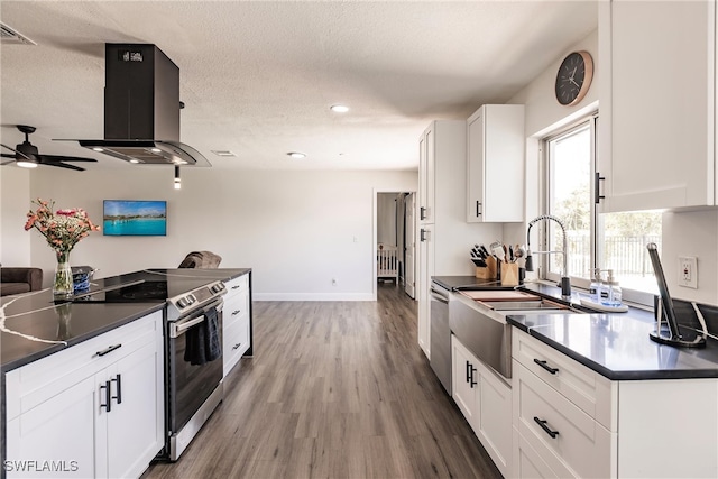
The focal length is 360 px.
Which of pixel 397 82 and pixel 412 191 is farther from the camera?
pixel 412 191

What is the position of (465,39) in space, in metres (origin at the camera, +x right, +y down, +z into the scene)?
(0.62, -1.17, 2.12)

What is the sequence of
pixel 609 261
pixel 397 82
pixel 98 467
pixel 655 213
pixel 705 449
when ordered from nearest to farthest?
pixel 705 449
pixel 98 467
pixel 655 213
pixel 609 261
pixel 397 82

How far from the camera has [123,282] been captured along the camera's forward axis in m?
2.59

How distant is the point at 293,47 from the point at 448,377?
2464mm

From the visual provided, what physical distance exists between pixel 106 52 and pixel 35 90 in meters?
1.30

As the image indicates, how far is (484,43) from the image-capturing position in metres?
2.15

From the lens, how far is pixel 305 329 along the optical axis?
4.65 metres

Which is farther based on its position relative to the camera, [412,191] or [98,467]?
[412,191]

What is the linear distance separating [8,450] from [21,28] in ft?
7.26

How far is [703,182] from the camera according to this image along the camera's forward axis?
1027mm

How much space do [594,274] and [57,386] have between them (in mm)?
2600

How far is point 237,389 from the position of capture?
2.86m

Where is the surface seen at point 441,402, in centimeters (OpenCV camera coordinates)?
(60, 119, 263)

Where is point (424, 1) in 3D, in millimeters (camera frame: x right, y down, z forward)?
(323, -1170, 1770)

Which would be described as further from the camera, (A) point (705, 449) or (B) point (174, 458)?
(B) point (174, 458)

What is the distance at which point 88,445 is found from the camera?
4.48ft

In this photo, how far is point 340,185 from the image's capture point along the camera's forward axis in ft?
21.4

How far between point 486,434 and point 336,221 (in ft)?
16.3

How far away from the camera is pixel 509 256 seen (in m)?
2.83

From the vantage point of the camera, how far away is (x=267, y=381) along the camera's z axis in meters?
3.01

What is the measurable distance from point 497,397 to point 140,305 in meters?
1.84

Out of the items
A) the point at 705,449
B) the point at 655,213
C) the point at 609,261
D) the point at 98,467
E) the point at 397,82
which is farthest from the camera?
the point at 397,82
